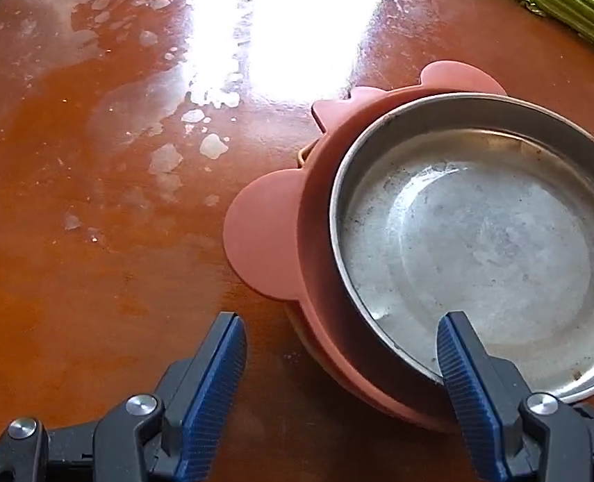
[INFO] nearer item, pixel [60, 472] vs pixel [268, 8]: pixel [60, 472]
[INFO] pixel [554, 368] range from camera (m): 0.123
[INFO] distance camera to pixel [363, 279] (m): 0.142
[INFO] pixel [202, 403] depth estimate (m): 0.087
[INFO] camera-to-pixel [321, 177] distance (m): 0.150
[INFO] pixel [497, 240] depth from viewpoint (m): 0.152
